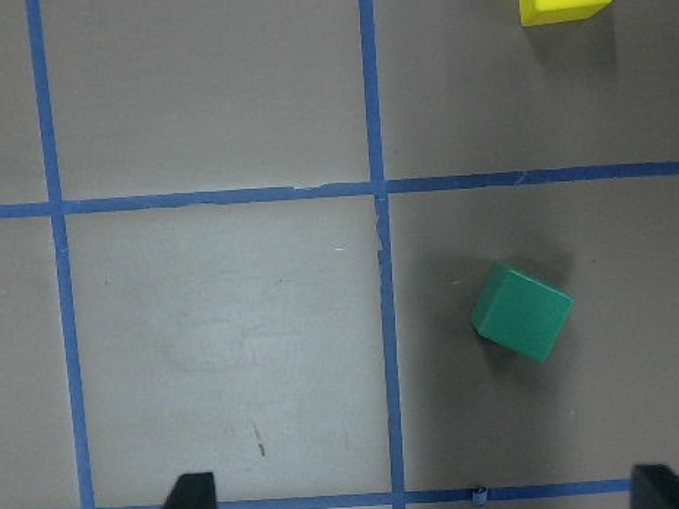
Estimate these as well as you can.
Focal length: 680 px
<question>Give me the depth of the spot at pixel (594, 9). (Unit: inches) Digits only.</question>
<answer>17.1</answer>
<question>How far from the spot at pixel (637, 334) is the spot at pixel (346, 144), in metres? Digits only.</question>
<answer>0.257</answer>
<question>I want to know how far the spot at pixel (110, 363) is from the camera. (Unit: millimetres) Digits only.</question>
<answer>522</answer>
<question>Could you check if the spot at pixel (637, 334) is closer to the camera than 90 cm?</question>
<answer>yes</answer>
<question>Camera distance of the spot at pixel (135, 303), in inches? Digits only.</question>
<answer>20.3</answer>
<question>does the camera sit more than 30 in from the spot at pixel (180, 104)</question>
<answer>no</answer>
